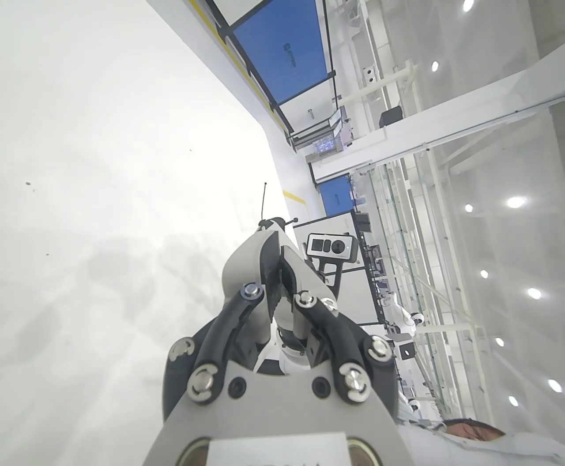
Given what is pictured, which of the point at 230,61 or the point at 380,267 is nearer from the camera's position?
the point at 230,61

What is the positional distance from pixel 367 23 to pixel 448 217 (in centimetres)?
361.7

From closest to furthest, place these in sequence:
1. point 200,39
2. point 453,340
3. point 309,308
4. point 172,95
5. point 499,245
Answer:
point 309,308
point 172,95
point 200,39
point 499,245
point 453,340

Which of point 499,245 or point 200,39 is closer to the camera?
point 200,39

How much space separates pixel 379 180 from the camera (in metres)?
4.22

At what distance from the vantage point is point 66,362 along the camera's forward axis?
0.13 m

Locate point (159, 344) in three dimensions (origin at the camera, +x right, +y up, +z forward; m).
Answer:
(-0.117, -0.095, 0.191)

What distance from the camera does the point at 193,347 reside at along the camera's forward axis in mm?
72

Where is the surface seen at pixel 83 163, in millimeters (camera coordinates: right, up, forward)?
(-168, 71, 167)

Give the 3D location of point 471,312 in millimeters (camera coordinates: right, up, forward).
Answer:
(3545, -1218, 3635)

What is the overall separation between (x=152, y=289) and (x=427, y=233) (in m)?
4.98

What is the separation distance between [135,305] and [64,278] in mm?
56

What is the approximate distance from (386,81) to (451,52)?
34.91 inches

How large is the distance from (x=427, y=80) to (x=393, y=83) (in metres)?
0.53

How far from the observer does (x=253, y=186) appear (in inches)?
19.07

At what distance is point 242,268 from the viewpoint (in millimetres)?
105

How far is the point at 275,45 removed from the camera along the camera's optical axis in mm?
2067

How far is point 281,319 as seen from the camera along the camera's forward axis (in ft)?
0.70

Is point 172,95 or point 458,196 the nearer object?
point 172,95

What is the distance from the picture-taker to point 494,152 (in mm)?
2692

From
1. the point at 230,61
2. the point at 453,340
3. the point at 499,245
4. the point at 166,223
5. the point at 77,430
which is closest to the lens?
the point at 77,430

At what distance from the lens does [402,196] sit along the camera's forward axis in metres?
4.13

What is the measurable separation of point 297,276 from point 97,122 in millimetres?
239
